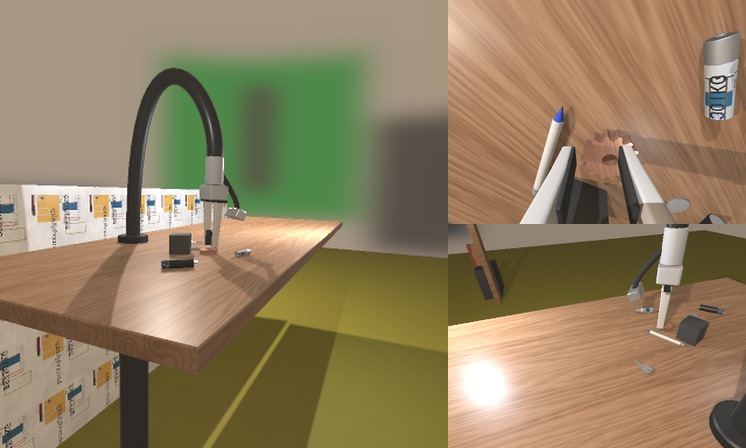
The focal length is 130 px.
Query: is the block at (587, 204) nearer to camera compared to the battery at (720, 75)
a: No b: Yes
Result: a
Query: How far does the camera sit from the surface at (621, 26)?
a: 2.4 centimeters b: 7.1 centimeters c: 12.4 centimeters d: 4.1 centimeters
Result: b
Query: Would the coin at (677, 204) be more than 9 centimeters from the camera in this shot?
a: Yes b: No
Result: a
Query: Estimate depth: the gear at (603, 150).
a: 9.7 centimeters b: 4.6 centimeters c: 20.1 centimeters d: 41.9 centimeters
Result: a
